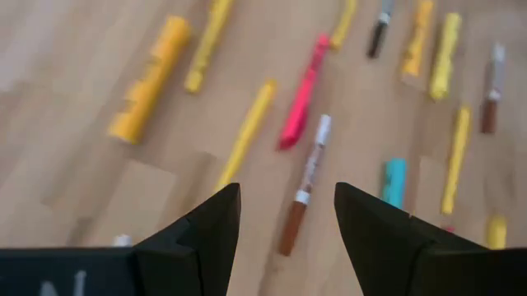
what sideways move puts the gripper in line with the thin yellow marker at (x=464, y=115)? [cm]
Right 22.2 cm.
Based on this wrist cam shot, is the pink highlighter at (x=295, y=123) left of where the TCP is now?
No.
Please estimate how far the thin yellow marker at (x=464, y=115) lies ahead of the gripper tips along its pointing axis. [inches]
8.2 in.
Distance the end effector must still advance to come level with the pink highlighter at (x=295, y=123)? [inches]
5.8 in.
